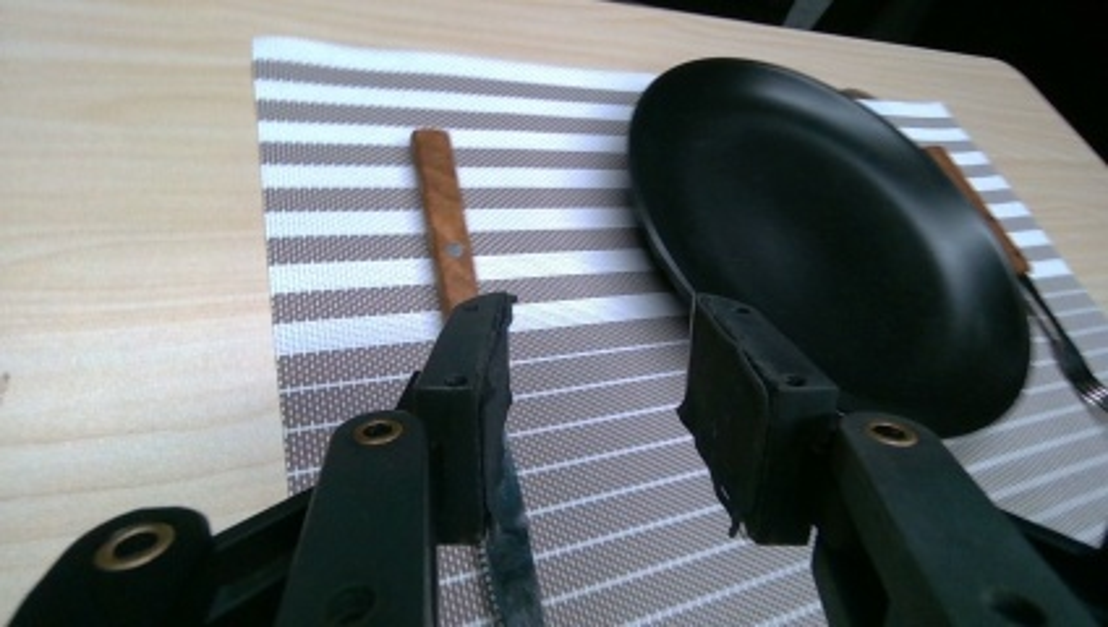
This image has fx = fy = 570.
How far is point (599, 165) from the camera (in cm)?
26.6
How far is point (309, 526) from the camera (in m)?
0.056
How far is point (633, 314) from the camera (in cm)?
22.8
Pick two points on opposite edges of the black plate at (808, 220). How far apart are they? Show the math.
Real span ≈ 20.6 cm
Opposite edges: (638, 106), (1023, 376)
Span in pixels = sqrt((1023 - 638)^2 + (376 - 106)^2) = 470 px
